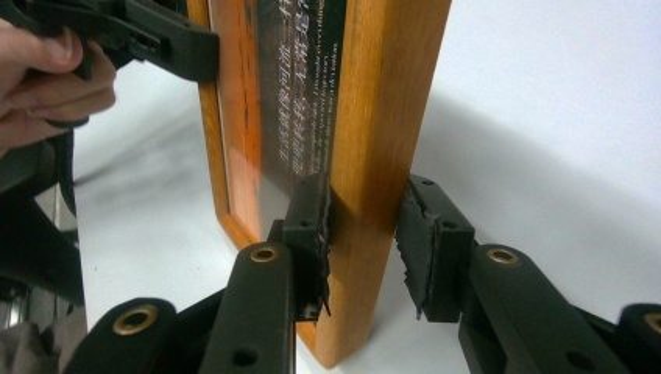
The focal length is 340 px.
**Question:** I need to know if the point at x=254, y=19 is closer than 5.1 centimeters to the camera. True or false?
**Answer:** False

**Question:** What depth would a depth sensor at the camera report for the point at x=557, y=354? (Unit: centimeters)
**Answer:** 4.5

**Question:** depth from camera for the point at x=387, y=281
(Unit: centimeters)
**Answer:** 17.0

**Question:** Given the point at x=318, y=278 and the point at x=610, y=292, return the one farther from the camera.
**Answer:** point at x=610, y=292

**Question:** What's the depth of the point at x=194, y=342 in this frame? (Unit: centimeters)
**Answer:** 6.3

